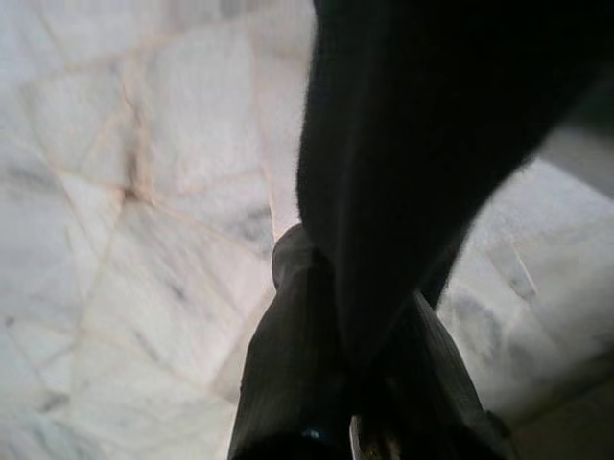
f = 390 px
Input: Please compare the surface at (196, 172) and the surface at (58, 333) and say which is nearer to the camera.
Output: Looks like the surface at (196, 172).
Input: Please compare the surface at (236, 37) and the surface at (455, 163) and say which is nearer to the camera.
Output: Looks like the surface at (455, 163).
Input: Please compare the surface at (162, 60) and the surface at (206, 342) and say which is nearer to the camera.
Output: Looks like the surface at (162, 60).
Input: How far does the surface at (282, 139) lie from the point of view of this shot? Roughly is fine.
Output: Maybe 63cm.
